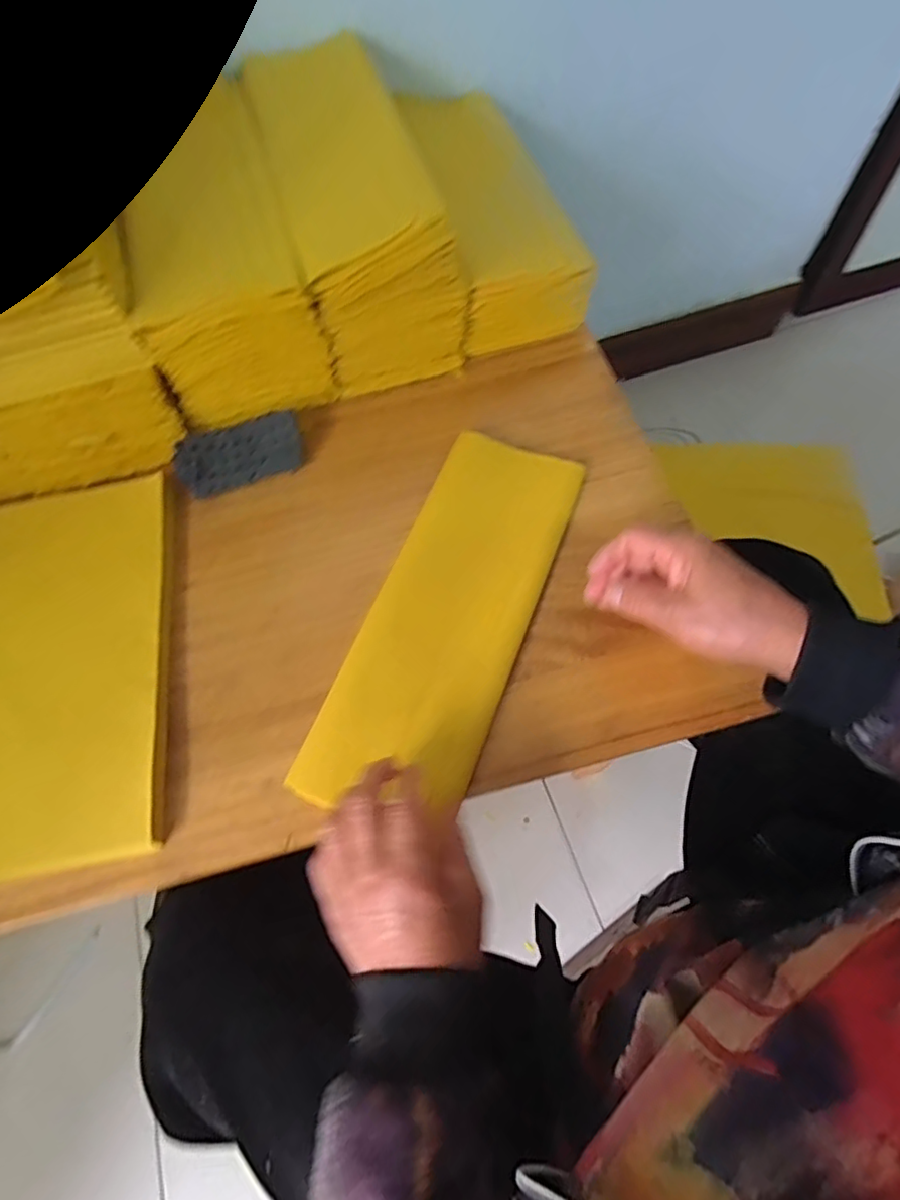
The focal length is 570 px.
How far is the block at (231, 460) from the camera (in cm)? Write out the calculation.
Opposite edges: (174, 472), (303, 439)
Physical size ≈ 11.6 cm
Size in the image = √((303 - 174)² + (472 - 439)²) = 133 px
Distance = focal length · physical size / size in the image = 570 · 11.6 / 133 = 49.7 cm
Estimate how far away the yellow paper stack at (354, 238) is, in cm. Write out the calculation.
Opposite edges: (311, 47), (416, 381)
Physical size ≈ 33.0 cm
Size in the image = √((416 - 311)² + (381 - 47)²) = 350 px
Distance = focal length · physical size / size in the image = 570 · 33.0 / 350 = 53.7 cm
